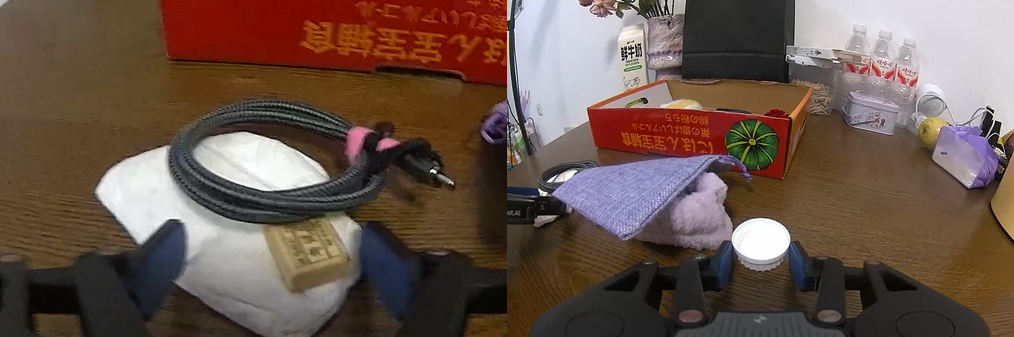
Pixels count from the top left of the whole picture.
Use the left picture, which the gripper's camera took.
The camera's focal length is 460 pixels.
the tan eraser located at <309, 253> width, estimated: 0.025 m
the tan eraser located at <309, 253> depth from viewpoint: 0.151 m
